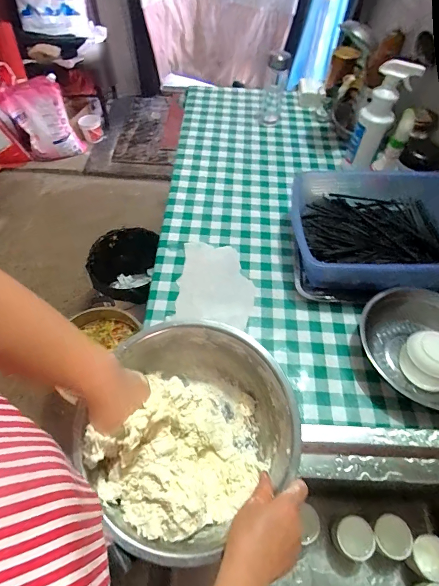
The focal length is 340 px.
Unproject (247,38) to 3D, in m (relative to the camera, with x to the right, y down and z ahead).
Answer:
(0.191, -1.732, 2.345)

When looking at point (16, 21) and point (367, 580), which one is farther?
point (16, 21)

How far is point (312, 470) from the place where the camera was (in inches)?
20.54

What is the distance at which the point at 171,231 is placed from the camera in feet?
2.783

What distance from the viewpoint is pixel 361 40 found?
867 millimetres

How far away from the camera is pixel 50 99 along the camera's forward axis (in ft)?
6.131

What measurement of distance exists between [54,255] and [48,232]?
0.462 feet

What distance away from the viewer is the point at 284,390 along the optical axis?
463mm

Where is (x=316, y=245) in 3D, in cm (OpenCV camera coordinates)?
(21.3, -10.3, 75.7)

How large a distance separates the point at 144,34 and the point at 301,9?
1.056 metres

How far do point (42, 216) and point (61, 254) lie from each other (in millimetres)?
249

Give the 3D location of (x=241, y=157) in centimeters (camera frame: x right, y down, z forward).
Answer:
(6.8, -41.3, 104.7)

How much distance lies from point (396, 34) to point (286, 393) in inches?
50.77

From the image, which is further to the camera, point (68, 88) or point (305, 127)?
point (68, 88)

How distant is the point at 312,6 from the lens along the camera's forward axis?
85.21 inches

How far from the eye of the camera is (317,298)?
750mm

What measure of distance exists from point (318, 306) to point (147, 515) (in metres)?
0.502

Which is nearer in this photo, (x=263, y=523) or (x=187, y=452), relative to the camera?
(x=263, y=523)

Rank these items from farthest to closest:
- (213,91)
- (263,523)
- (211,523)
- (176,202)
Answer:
(213,91)
(176,202)
(211,523)
(263,523)

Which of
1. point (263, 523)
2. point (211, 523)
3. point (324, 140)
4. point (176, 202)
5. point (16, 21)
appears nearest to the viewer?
point (263, 523)

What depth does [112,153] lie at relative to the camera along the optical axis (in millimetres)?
2159

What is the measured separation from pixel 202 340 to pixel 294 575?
0.491 m

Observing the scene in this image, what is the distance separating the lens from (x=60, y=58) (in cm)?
209.1
